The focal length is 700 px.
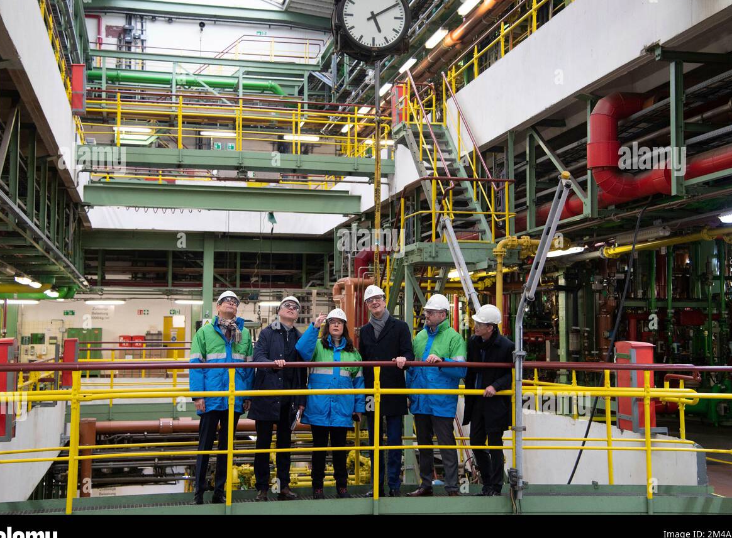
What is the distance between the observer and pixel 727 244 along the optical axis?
600 inches

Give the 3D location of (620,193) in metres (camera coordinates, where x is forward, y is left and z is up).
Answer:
(9.14, -3.33, 0.99)

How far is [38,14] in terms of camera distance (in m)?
9.16

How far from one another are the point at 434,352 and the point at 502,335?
66 cm

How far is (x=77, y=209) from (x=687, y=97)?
588 inches

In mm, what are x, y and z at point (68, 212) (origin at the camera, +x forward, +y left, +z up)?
(16804, 7127, 1362)

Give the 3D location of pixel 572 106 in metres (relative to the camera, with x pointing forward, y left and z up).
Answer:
(10.99, -3.25, 2.56)

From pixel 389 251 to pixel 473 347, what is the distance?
731 centimetres

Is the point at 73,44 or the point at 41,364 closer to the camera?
the point at 41,364

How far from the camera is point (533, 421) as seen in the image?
12.0 m

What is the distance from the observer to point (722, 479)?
30.2ft

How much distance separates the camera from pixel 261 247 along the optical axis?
23214 millimetres

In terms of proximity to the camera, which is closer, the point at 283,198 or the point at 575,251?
the point at 575,251

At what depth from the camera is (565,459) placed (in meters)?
10.5

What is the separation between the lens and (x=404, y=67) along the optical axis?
1807cm

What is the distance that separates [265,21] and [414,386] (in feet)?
84.7

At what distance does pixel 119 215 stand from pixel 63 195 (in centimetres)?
578

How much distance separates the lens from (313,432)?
654cm

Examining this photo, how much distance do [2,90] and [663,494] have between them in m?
9.15

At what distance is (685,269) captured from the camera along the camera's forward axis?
1586 cm

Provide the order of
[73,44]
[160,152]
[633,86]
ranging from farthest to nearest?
[73,44], [160,152], [633,86]

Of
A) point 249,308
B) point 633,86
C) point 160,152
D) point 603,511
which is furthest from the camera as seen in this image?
point 249,308

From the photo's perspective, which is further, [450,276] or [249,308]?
[249,308]
